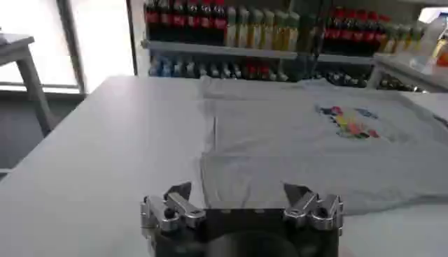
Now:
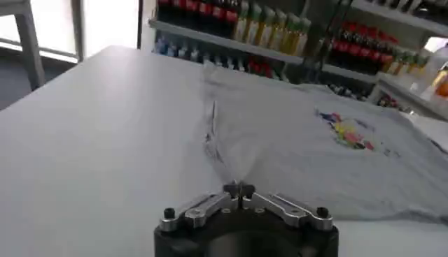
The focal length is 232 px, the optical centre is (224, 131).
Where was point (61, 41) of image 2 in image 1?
[62, 75]
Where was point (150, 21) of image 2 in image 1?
[142, 42]
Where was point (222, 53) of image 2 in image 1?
[217, 60]
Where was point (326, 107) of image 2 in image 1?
[326, 102]
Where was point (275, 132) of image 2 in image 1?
[278, 136]
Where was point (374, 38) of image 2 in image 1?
[365, 19]
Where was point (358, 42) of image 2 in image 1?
[350, 26]
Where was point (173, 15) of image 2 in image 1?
[163, 33]
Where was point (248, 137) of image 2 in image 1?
[253, 146]
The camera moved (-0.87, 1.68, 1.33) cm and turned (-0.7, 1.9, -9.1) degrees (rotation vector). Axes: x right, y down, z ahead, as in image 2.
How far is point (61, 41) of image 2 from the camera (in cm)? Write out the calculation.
Match in image 1: (62, 75)
Lens distortion: small
Corrected for the turn = (62, 75) rotated by (0.7, -1.9, 9.1) degrees = (61, 44)
Disparity in y = 44 - 41 = 3 px, too small to triangulate
Depth by eye ≈ 185.7 cm
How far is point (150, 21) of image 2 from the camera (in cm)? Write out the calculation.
Match in image 1: (142, 42)
Lens distortion: small
Corrected for the turn = (142, 42) rotated by (0.7, -1.9, 9.1) degrees = (149, 25)
Disparity in y = 25 - 21 = 4 px, too small to triangulate
Depth by eye ≈ 121.1 cm
